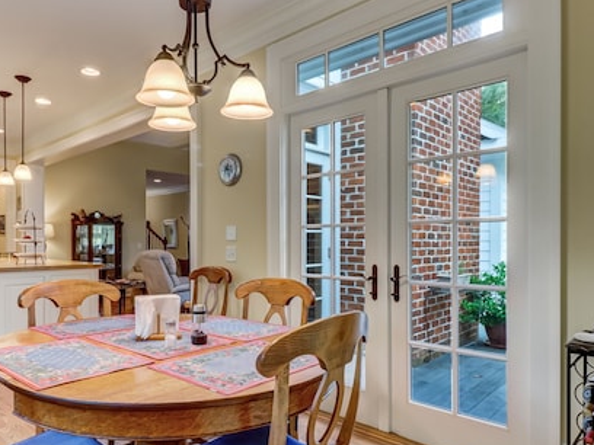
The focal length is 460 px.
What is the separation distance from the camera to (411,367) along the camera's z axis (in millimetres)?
2666

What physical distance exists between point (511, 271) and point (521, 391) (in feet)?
1.86

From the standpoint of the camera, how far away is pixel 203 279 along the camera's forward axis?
3.75 meters

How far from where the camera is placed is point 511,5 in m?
2.29

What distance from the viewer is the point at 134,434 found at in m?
1.15

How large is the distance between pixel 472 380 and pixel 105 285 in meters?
1.99

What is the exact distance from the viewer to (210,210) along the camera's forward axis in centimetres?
370

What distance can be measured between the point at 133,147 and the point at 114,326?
6.55 metres

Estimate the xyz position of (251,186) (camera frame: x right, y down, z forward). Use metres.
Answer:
(-0.35, -0.26, 3.38)

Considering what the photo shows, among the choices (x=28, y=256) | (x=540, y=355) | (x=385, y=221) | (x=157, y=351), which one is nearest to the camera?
(x=157, y=351)

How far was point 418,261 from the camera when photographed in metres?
2.65

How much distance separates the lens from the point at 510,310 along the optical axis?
7.62ft

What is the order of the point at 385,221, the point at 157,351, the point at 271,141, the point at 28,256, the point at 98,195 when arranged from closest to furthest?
the point at 157,351, the point at 385,221, the point at 271,141, the point at 28,256, the point at 98,195

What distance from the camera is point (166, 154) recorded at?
8.55 metres

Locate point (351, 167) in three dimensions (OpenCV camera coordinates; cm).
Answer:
(33, -34, 294)

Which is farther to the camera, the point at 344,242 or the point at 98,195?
the point at 98,195

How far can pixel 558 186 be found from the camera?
2114 mm

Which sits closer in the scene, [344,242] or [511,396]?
[511,396]

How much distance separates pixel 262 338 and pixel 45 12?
270 cm

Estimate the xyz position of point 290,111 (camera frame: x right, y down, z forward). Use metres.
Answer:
(-0.06, -0.76, 3.16)

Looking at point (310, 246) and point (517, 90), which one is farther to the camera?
point (310, 246)

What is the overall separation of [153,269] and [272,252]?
3135 millimetres

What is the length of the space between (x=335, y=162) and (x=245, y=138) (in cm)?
79
